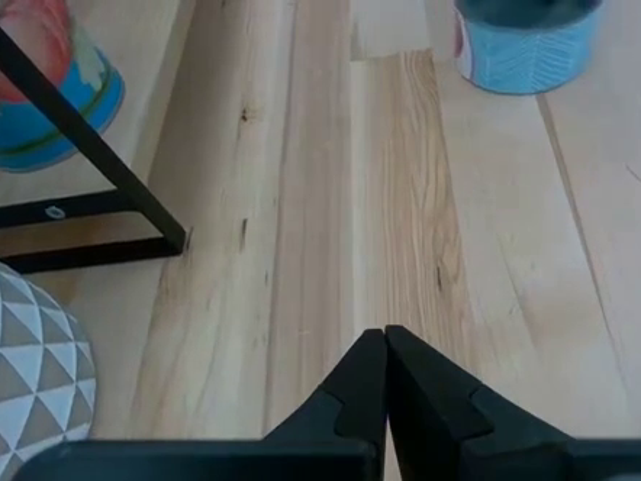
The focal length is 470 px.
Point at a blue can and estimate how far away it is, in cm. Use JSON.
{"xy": [525, 38], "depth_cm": 20.5}
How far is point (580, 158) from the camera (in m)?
0.197
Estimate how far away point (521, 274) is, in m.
0.176
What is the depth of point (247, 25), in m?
0.300
